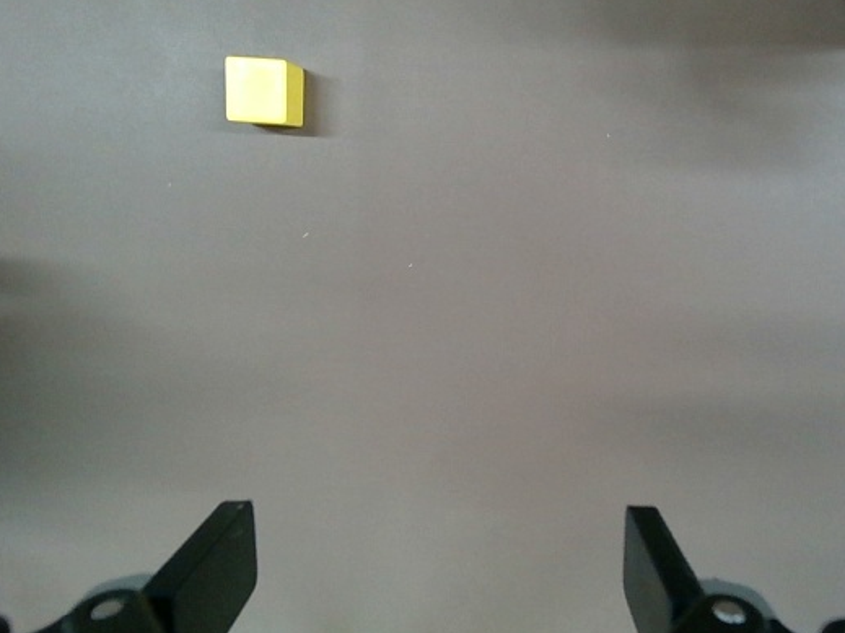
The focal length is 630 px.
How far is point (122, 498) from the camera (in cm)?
63.0
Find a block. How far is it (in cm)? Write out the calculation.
Position in the image: (267, 93)
Edge pixels: (225, 89), (303, 93)
Size in the image = sqrt((303 - 225)^2 + (93 - 89)^2) = 78 px
Physical size: about 6.3 cm
Distance from the camera = focal length * physical size / size in the image = 630 * 6.3 / 78 = 50.9 cm
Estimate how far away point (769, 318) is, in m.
0.573
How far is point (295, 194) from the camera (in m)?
0.566
